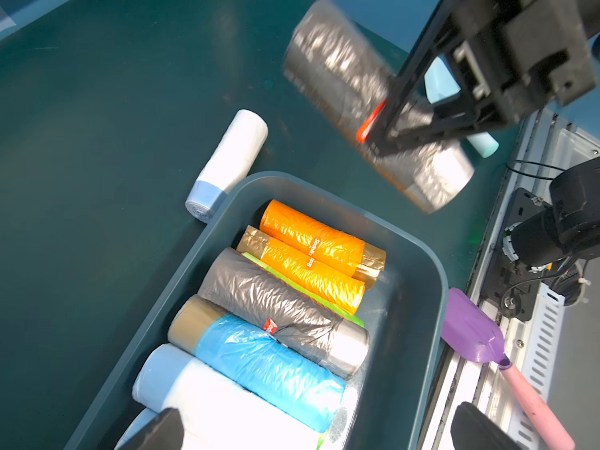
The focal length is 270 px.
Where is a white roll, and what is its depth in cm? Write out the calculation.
Pixel: (238, 148)
Edge pixels: (197, 217), (258, 115)
Span in pixels = sqrt((258 - 197)^2 + (217 - 115)^2) = 119 px
Actual span ≈ 15.1 cm
Distance = focal length * actual span / span in pixels = 270 * 15.1 / 119 = 34.3 cm
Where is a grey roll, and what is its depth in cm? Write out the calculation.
Pixel: (238, 286)
Edge pixels: (209, 269), (364, 357)
Span in pixels = sqrt((364 - 209)^2 + (357 - 269)^2) = 178 px
Actual span ≈ 15.0 cm
Distance = focal length * actual span / span in pixels = 270 * 15.0 / 178 = 22.8 cm
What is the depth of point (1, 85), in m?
0.351
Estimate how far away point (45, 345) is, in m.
0.270
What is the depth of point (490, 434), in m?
0.077
